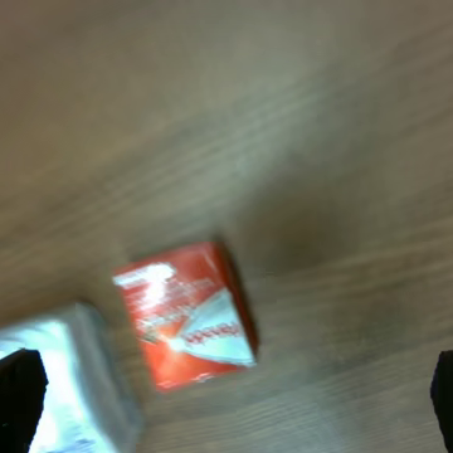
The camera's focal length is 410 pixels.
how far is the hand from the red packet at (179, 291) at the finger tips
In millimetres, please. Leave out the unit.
174
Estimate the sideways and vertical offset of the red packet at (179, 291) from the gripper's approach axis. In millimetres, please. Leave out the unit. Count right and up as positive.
(-36, -78)
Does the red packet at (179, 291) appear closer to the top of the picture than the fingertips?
yes
